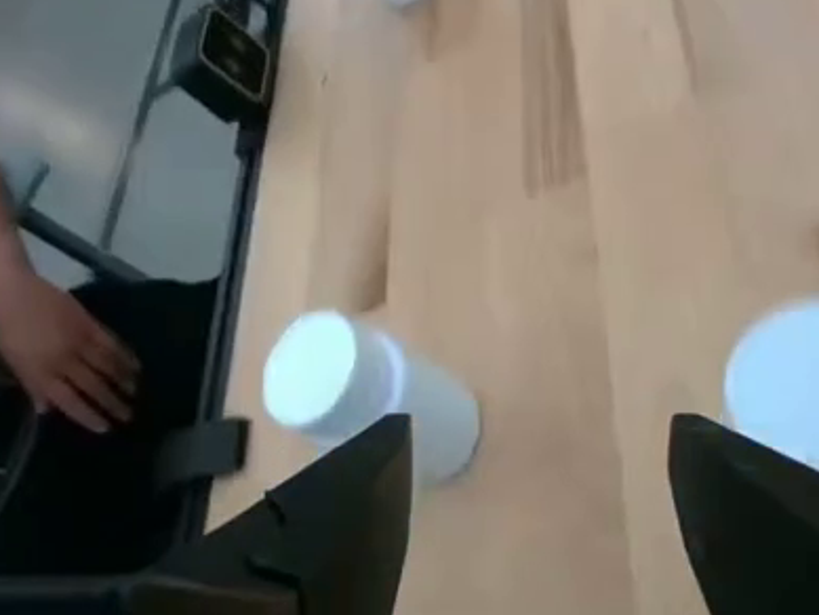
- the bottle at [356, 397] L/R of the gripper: left
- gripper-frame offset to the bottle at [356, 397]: left by 45 mm / down by 36 mm / forward by 87 mm
